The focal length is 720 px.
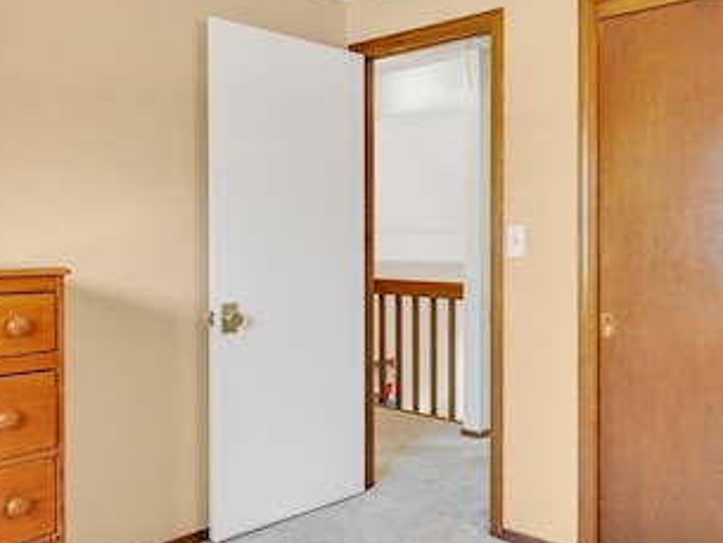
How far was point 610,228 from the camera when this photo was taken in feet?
8.18

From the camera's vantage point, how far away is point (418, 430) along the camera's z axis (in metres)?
4.57

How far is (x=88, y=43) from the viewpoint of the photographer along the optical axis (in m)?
2.60

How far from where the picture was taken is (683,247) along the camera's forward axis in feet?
7.55

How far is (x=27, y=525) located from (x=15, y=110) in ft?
4.16

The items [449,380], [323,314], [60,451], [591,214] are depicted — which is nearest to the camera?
[60,451]

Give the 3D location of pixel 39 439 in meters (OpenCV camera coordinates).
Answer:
(-0.85, 0.45, 2.06)

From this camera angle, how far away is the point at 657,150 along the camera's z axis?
236 cm

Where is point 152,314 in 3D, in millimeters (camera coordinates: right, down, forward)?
(-751, 158, 2783)

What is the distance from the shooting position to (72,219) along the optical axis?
2.57m

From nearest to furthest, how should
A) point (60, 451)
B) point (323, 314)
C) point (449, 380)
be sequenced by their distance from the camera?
point (60, 451) → point (323, 314) → point (449, 380)

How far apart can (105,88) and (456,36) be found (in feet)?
4.50

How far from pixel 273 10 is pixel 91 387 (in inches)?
66.6

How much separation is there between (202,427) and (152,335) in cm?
44

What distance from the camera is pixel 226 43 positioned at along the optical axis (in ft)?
9.31

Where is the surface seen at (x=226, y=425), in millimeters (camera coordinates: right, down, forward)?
(-502, 594, 2866)

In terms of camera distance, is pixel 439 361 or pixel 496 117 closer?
pixel 496 117

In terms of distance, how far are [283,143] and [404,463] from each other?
1853 mm

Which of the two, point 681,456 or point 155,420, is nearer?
point 681,456

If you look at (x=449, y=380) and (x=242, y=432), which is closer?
(x=242, y=432)

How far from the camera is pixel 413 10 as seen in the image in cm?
311

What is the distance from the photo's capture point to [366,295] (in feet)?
11.1

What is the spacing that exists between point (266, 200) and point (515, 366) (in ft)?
3.93
